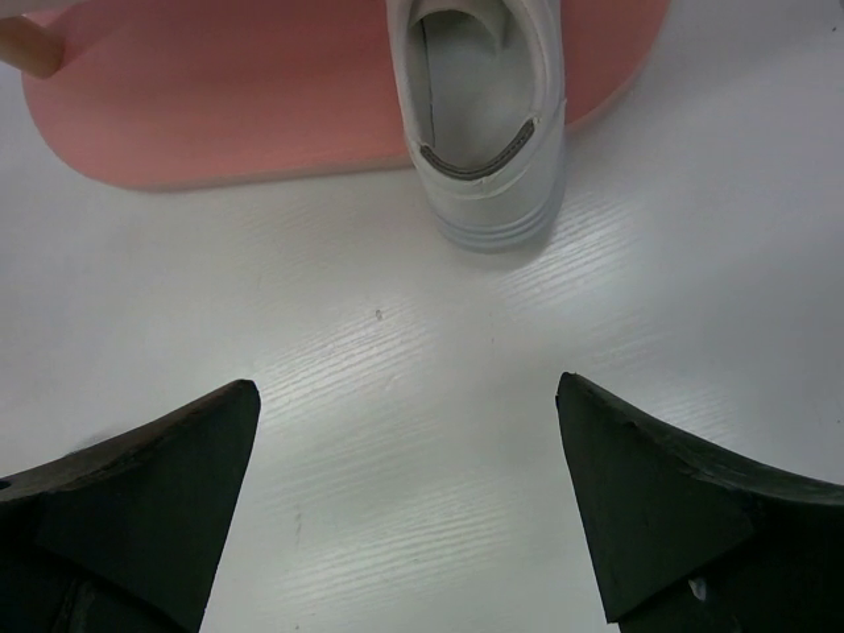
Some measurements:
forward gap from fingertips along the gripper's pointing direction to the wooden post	24.2 centimetres
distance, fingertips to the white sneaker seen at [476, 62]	16.4 centimetres
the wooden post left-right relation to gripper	left
